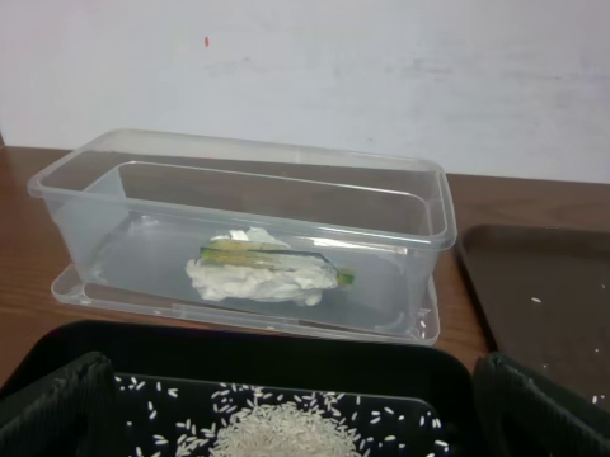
If the hand keeps moving straight where it points, how far until the fingertips are level with the brown serving tray seen at (586, 337) in cm? Just the number.
Answer:
18.3
For alignment with the brown serving tray seen at (586, 337), would you move the gripper left or right?
Answer:
right
